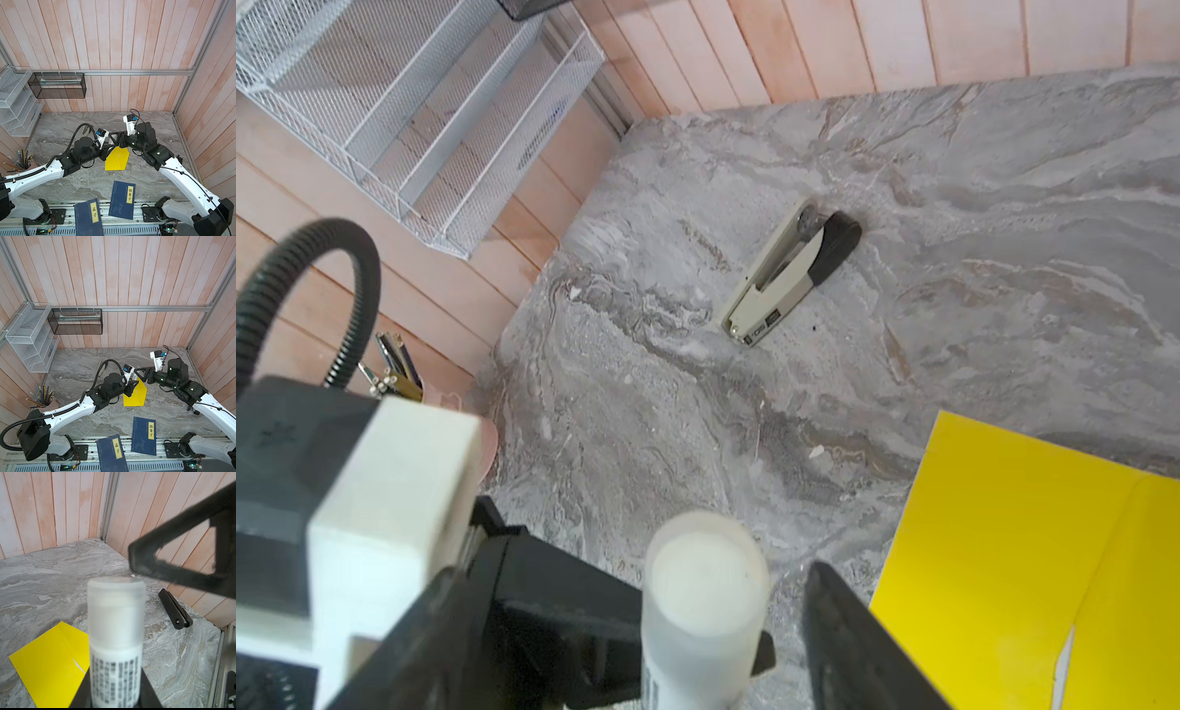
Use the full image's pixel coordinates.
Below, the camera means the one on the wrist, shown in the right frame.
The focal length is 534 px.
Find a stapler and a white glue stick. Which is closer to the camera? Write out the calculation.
Stapler: at (789, 275), depth: about 48.8 cm
White glue stick: at (697, 623), depth: about 10.2 cm
Depths: 10.2 < 48.8
Closer to the camera: white glue stick
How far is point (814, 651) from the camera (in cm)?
8.8
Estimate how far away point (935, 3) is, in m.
0.50
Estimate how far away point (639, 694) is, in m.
0.14
